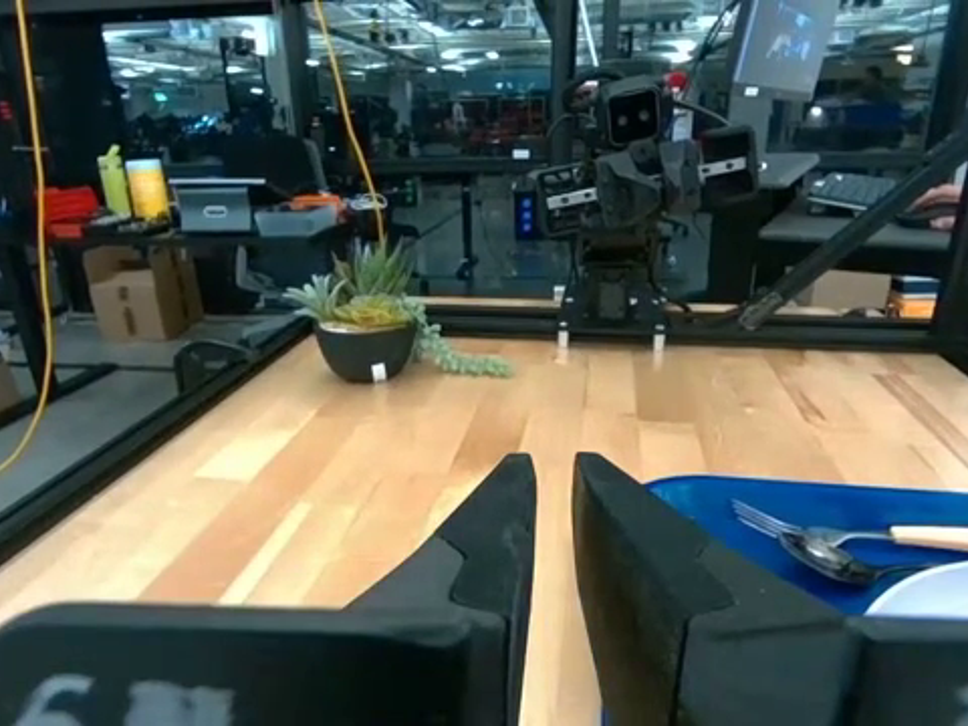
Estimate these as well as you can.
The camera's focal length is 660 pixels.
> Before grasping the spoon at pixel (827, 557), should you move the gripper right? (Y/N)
Y
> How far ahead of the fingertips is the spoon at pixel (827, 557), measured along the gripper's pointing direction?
Around 209 millimetres to go.
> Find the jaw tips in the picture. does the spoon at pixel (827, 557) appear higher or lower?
In the picture, the spoon at pixel (827, 557) appears lower than the jaw tips.
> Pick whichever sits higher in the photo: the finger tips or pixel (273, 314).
Pixel (273, 314) is higher in the photo.
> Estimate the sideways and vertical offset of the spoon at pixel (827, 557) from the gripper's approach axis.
Move the gripper 178 millimetres right and 168 millimetres down.
